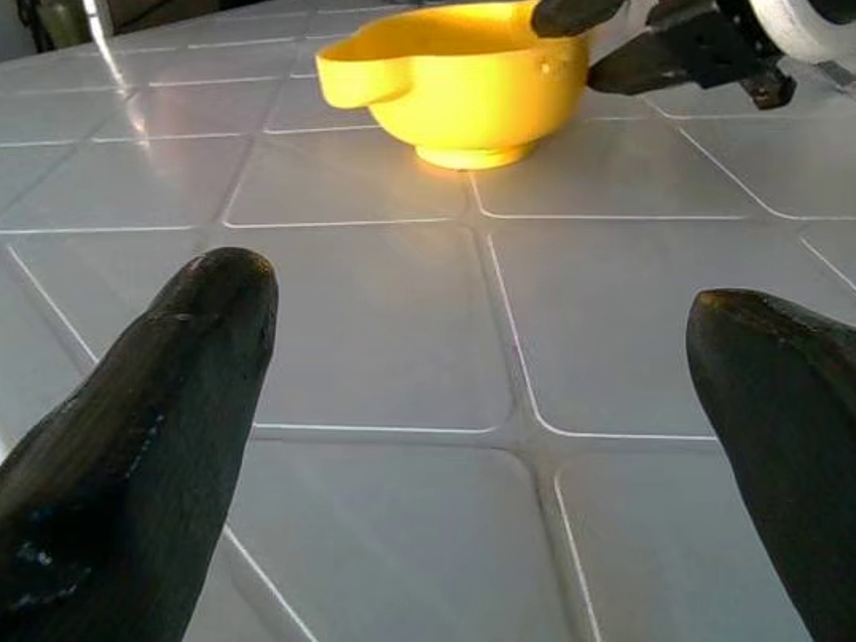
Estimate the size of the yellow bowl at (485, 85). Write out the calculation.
True span ≈ 11.2 cm
Edge pixels: (325, 97), (584, 78)
Span in pixels = √((584 − 325)² + (97 − 78)²) = 260 px
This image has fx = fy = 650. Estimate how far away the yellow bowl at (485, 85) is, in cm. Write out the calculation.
Distance = focal length × true span / span in pixels = 650 × 11.2 / 260 = 28.0 cm
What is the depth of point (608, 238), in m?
0.231
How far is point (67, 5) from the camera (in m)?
0.647
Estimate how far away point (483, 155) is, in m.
0.288
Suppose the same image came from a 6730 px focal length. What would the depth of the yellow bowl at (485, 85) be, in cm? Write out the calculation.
Distance = focal length × true span / span in pixels = 6730 × 11.2 / 260 = 289.9 cm
